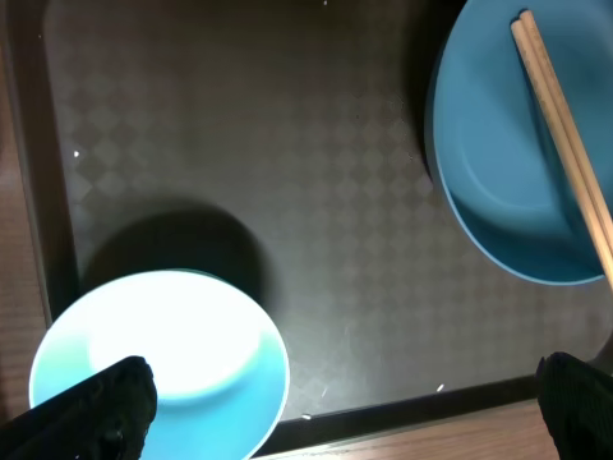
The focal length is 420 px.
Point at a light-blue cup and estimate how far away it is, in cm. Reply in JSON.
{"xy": [170, 317], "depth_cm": 24.0}
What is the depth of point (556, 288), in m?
0.32
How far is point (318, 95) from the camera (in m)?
0.24
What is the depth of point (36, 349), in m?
0.23
